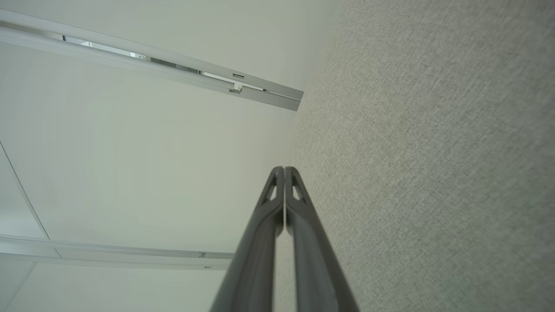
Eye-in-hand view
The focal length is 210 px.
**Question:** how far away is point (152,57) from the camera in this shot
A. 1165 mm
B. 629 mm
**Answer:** B

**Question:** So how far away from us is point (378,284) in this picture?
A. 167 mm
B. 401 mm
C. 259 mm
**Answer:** A

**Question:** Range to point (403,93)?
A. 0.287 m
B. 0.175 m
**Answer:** B

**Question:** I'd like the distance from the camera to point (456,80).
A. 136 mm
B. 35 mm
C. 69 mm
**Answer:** A

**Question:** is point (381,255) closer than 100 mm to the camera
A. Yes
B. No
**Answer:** B

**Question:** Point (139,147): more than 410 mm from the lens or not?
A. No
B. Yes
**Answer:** B

